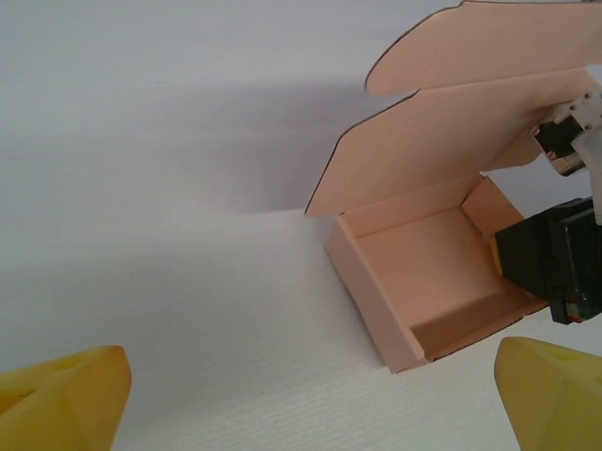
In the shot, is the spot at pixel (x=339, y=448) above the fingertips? no
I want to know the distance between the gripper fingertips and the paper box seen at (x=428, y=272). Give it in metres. 0.230 m
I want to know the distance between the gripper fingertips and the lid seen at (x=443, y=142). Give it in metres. 0.176 m
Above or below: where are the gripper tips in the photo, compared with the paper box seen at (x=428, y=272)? below
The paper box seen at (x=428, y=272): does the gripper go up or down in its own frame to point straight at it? down
